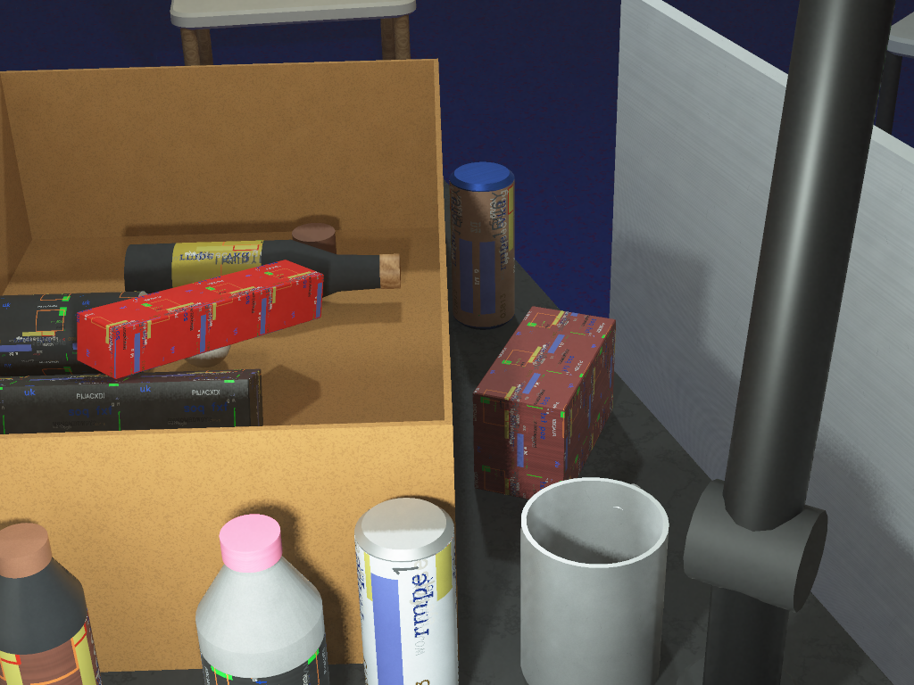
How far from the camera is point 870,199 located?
1226mm

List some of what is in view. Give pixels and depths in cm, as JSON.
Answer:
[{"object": "mug", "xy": [588, 600], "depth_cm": 76.7}, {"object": "box", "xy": [196, 317], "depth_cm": 101.9}]

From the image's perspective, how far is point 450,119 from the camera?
3267 millimetres

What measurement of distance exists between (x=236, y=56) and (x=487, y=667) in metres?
3.05

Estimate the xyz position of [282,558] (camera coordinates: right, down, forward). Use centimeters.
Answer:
(-8.8, 10.9, 70.9)

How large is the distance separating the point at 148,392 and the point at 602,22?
310.9cm

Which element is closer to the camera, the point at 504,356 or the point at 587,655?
the point at 587,655

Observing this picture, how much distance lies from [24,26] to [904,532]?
329.8 cm

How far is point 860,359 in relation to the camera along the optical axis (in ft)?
4.23

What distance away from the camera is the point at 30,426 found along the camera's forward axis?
3.129 feet

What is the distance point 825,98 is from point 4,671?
1.676 feet

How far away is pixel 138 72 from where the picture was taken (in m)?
1.28

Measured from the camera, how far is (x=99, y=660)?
0.84 m

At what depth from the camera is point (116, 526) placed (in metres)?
0.79

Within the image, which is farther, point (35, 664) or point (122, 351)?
point (122, 351)

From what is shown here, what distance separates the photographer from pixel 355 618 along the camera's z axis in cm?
83.0

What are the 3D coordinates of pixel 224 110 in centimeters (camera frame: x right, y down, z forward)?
(-21.4, -21.4, 129.6)

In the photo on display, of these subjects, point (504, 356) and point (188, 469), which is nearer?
point (188, 469)
